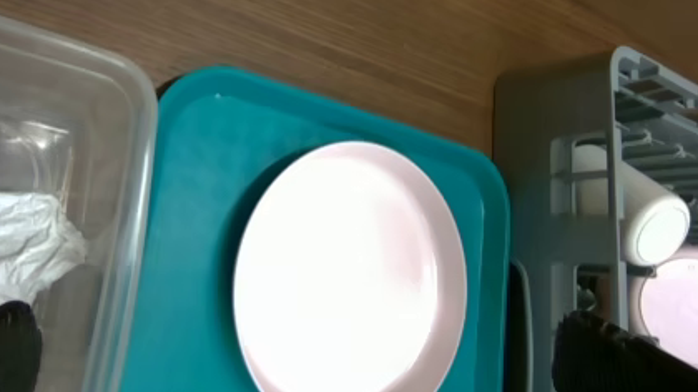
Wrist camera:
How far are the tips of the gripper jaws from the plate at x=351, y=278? 28.0 centimeters
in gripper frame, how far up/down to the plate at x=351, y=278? down by 17.2 centimeters
